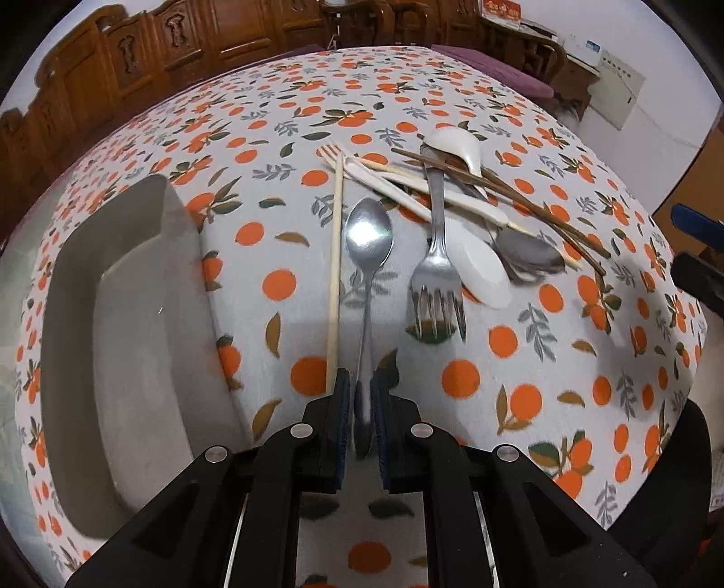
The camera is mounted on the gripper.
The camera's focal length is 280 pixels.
Q1. Please estimate how far pixel column 169, row 345 lies from pixel column 267, row 338.
A) 1 cm B) 3 cm C) 6 cm D) 13 cm
A1. C

Q2. Where along the depth axis is pixel column 483, row 223, counting from the camera?
A) 9 cm B) 18 cm
A2. B

Q3. Judging by depth only, is pixel column 169, row 345 nearer to the viewer than pixel column 449, row 215?
A) No B) Yes
A3. B

Q4. Checking: how far is pixel column 419, row 276 from my camera right now?
A) 15 cm B) 22 cm
A4. A

Q5. For the log: distance between pixel column 407, row 147 and pixel column 483, row 223?
A) 10 cm B) 5 cm
A5. A

